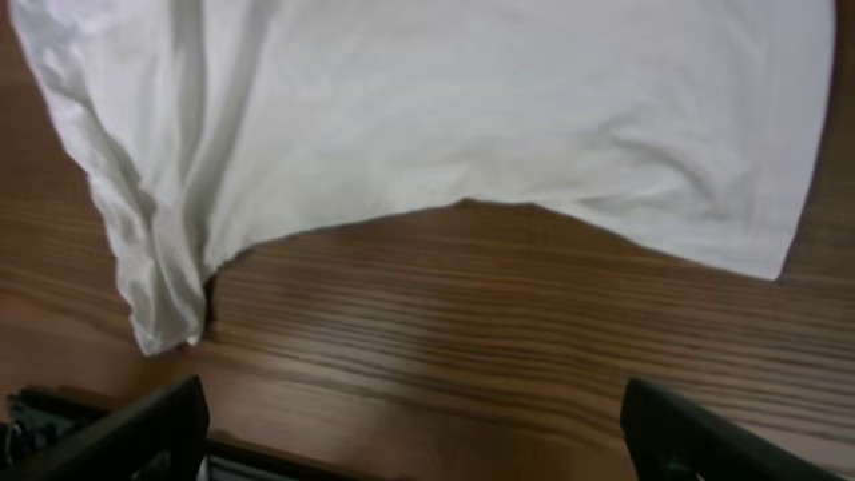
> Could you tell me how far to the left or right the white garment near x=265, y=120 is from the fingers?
130 millimeters to the left.
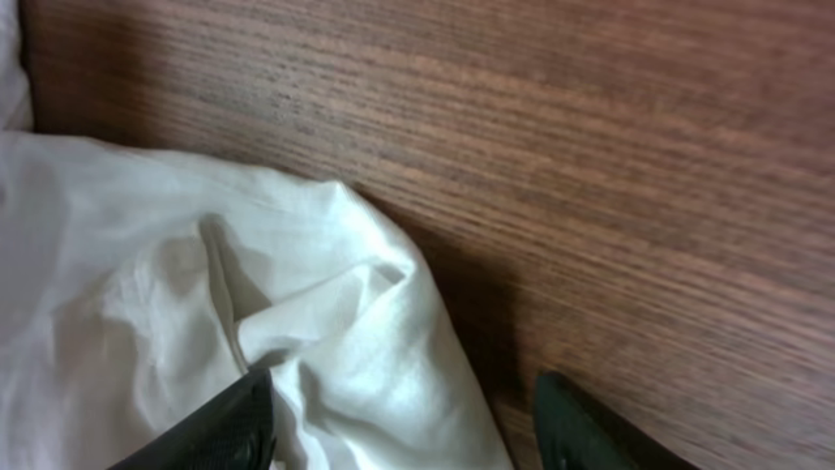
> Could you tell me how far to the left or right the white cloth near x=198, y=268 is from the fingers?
58 millimeters to the left.
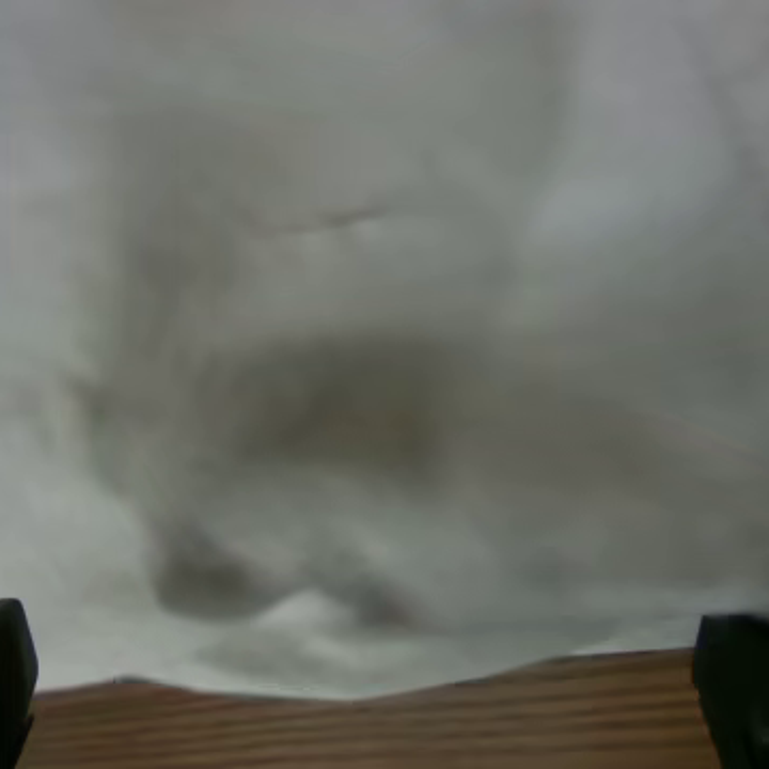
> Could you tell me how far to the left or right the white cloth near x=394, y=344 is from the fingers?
2 millimeters to the right.
